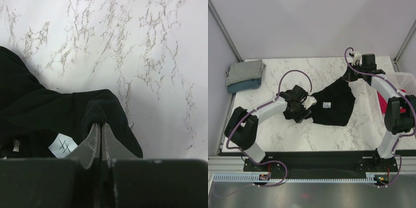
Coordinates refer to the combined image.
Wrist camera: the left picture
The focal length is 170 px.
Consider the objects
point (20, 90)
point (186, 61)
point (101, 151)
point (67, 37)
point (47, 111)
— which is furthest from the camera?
point (67, 37)

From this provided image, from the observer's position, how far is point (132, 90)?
0.943 feet

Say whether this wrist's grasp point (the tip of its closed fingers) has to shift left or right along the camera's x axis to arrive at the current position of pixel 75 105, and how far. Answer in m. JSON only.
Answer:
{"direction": "left", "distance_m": 0.047}

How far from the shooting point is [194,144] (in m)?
0.25

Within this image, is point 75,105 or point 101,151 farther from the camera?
point 75,105

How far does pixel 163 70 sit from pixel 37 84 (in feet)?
0.77

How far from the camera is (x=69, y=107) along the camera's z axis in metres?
0.29

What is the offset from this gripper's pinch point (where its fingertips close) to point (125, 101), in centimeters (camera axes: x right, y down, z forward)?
(3.9, -2.6, 14.1)

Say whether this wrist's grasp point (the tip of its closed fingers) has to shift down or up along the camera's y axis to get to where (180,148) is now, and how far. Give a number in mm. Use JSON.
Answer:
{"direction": "down", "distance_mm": 46}

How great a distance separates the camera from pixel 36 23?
375mm

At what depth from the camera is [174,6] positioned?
275 mm

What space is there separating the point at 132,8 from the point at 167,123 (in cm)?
20.9

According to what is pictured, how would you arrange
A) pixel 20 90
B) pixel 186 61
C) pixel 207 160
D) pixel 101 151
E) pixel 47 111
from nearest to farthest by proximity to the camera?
pixel 101 151 → pixel 207 160 → pixel 186 61 → pixel 47 111 → pixel 20 90

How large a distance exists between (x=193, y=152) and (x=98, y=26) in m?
0.27

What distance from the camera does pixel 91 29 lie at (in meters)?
0.33

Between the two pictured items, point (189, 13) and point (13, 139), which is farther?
point (13, 139)

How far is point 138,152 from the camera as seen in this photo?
26.1 cm

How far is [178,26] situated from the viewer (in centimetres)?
27.0

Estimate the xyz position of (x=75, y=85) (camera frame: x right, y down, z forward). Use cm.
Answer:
(-5.6, -3.6, 32.7)

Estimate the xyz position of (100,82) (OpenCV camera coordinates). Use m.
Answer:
(-0.007, -0.039, 0.310)

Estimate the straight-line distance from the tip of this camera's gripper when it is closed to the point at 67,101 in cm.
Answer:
15.5

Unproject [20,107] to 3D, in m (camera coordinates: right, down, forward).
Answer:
(-0.146, 0.006, 0.294)

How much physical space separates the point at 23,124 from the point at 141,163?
0.30 meters

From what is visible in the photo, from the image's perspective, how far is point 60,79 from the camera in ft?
1.11

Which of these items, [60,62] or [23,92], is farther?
[60,62]

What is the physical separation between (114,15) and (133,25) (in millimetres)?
43

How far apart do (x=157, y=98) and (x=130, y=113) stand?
51 mm
